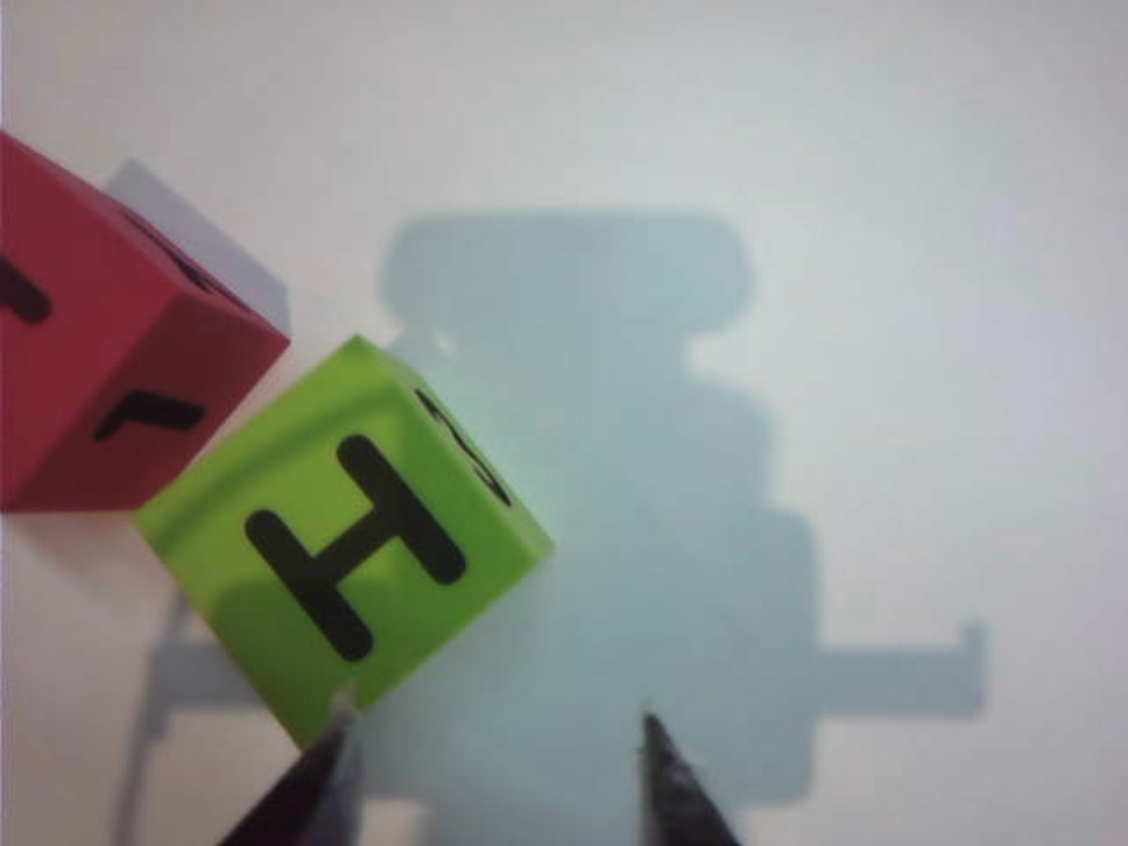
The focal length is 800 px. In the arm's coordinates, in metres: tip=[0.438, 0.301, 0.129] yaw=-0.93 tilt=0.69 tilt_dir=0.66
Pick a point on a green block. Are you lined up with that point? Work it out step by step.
Green block: at (344, 538)
Going straight down, the gripper lands at: (545, 638)
Offset right in the picture ≈ -0.031 m
Offset up in the picture ≈ 0.022 m
Picture right, in the arm's axes = (cos(yaw), sin(yaw)) = (cos(-0.93), sin(-0.93)) = (0.598, -0.802)
Picture up, in the arm's axes = (-sin(yaw), cos(yaw)) = (0.802, 0.598)
Move = offset right * picture right + offset up * picture up = -0.031 * (0.598, -0.802) + 0.022 * (0.802, 0.598) = (-0.001, 0.038) m
New position = tip + move = (0.438, 0.301) + (-0.001, 0.038) = (0.437, 0.339) m
Length of the move = sqrt((-0.001)^2 + 0.038^2) = 0.038 m
Lined up (within 0.02 m)? 0.038 >= 0.02, so no
